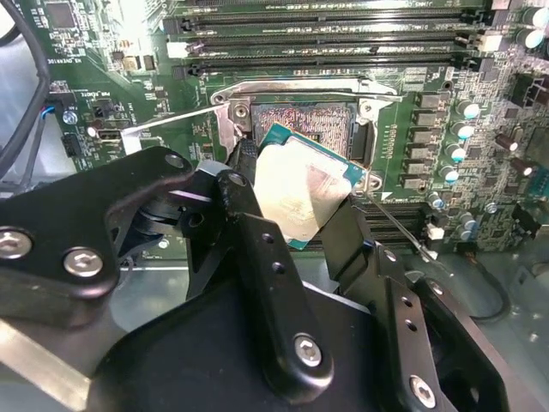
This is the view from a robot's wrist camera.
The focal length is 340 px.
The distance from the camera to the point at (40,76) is 0.17 metres.
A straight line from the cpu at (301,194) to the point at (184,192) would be 0.06 metres long.
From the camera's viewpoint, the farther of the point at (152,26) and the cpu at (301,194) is the point at (152,26).
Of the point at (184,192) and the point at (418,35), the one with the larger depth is the point at (418,35).
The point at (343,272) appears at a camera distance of 0.13 metres.
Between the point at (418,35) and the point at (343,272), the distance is 0.13 metres.
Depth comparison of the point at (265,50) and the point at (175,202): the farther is the point at (265,50).
